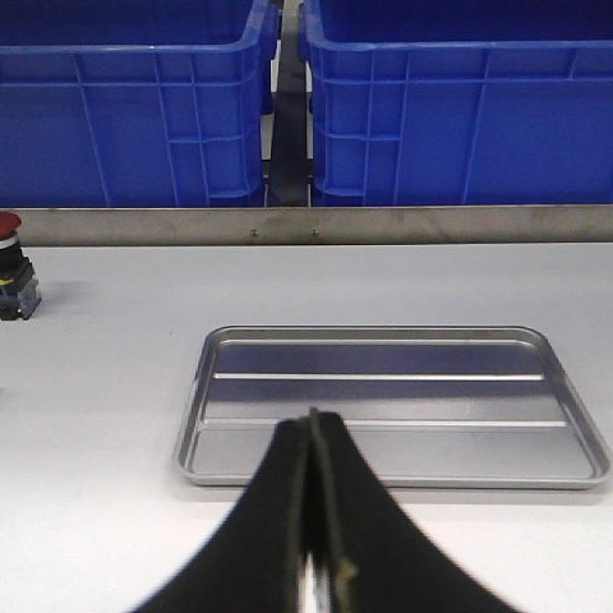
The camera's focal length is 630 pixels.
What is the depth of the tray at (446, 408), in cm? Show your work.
Actual span ≈ 23.9 cm
Edges: (188, 408), (584, 408)
Apparent span = 584 - 188 = 396 px
Depth = focal length × actual span / apparent span = 630 × 23.9 / 396 = 38.0 cm
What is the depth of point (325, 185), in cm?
58.6
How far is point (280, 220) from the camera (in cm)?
59.1
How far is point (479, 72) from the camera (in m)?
0.51
